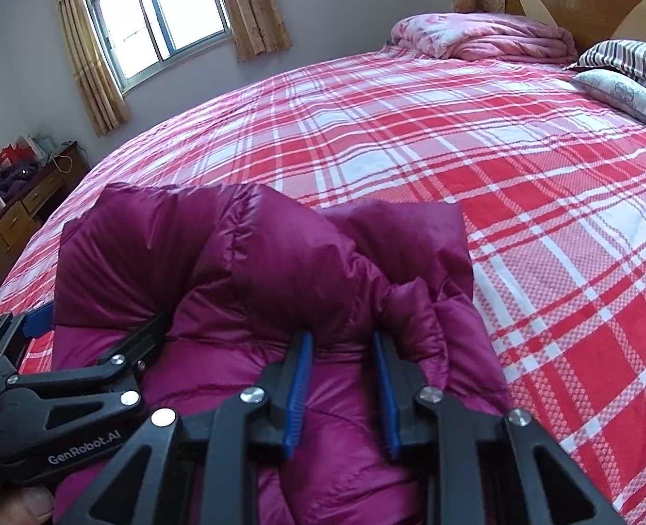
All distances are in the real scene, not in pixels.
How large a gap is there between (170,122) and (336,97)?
875 mm

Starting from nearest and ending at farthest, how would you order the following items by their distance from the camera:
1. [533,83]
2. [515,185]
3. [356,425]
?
[356,425], [515,185], [533,83]

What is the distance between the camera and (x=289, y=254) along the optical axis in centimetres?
11.2

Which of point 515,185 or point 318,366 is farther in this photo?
point 515,185

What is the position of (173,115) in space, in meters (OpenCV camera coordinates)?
(-1.115, -1.084, 1.815)

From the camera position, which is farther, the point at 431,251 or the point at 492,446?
the point at 431,251

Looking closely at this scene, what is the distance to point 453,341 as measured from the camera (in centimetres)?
10.2

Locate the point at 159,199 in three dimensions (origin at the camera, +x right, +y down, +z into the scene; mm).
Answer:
(-80, -31, 129)

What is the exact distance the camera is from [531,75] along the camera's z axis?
407 millimetres

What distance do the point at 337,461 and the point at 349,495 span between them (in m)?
0.01

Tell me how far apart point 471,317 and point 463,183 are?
0.443ft

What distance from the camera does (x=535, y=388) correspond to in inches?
3.54

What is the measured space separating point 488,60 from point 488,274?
0.74m

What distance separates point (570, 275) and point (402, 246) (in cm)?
10.0

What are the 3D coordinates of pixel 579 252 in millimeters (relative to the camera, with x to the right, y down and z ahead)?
(149, -6, 126)

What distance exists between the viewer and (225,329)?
11.9 centimetres

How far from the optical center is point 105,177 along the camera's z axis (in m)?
0.67

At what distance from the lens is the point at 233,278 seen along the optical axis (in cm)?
11.4

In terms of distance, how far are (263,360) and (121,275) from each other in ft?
0.28

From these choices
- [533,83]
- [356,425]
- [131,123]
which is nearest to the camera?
[356,425]

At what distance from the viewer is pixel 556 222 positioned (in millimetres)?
148

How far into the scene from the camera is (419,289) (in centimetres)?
11.1

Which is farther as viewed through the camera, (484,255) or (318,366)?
(484,255)
